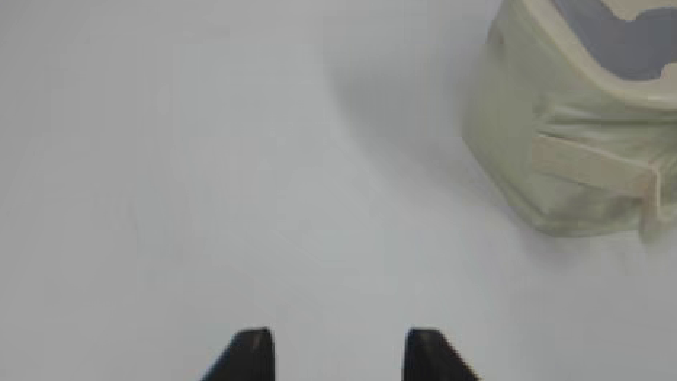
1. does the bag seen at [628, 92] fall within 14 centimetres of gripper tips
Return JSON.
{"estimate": false}
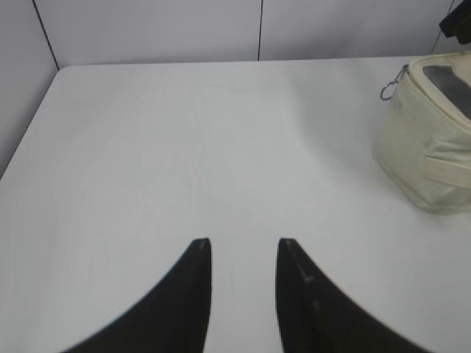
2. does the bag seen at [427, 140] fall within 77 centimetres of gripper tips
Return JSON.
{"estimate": true}
